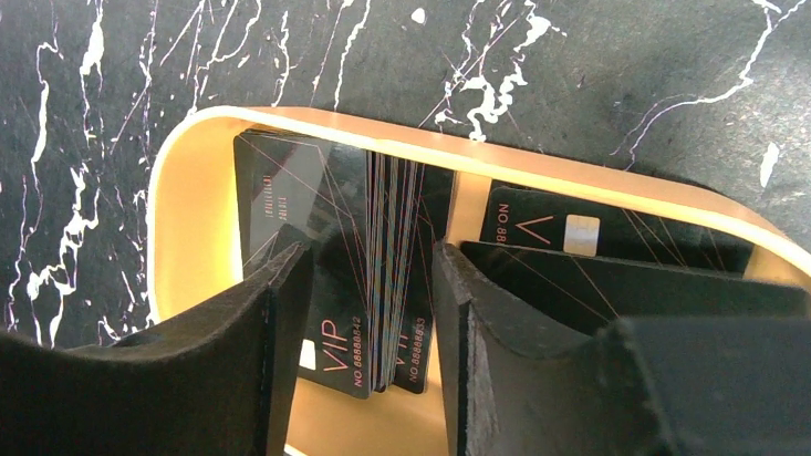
Q: Cutting the print down the middle and keeping only the left piece, would you still have most of the black VIP card at (536,218)?
A: no
Q: If the black VIP card at (536,218) is the target, is a leftward correction in the camera view the wrong move?
A: yes
